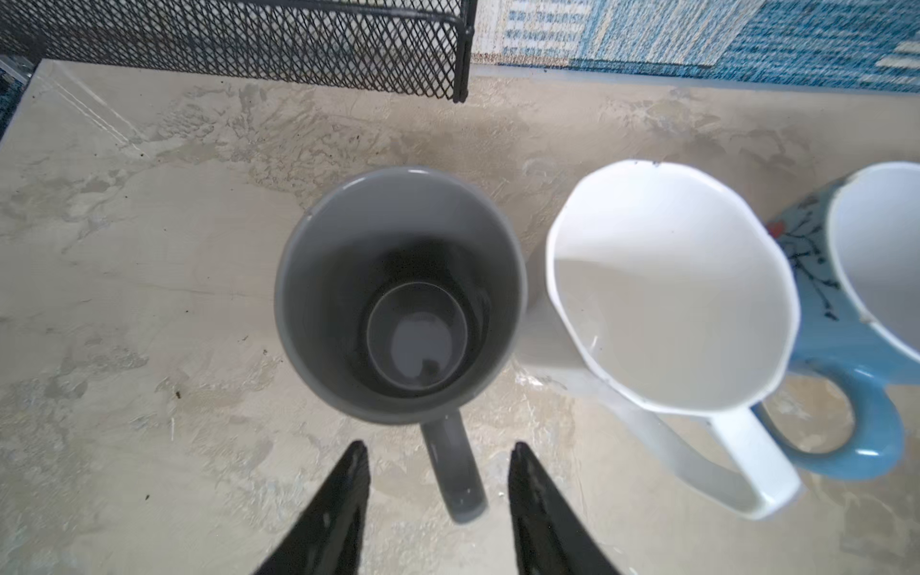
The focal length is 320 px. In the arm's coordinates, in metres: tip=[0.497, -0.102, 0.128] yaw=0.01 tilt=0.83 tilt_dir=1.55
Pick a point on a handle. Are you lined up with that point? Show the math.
Handle: pixel (452, 458)
Going straight down, the gripper lands at: (444, 459)
Offset right in the image ~ 0.002 m
Offset up in the image ~ 0.000 m
Image right, in the arm's axes = (cos(yaw), sin(yaw)) = (cos(0.01), sin(0.01)) = (1.000, 0.010)
Image up, in the arm's axes = (-sin(yaw), cos(yaw)) = (-0.010, 1.000)
Move = offset right * image right + offset up * image up = 0.002 * (1.000, 0.010) + 0.000 * (-0.010, 1.000) = (0.002, 0.000) m
Goal = tip + move = (0.497, -0.102) + (0.002, 0.000) = (0.499, -0.102) m
Length of the move = sqrt(0.002**2 + 0.000**2) = 0.002 m
Lined up (within 0.02 m)? 0.002 < 0.02, so yes
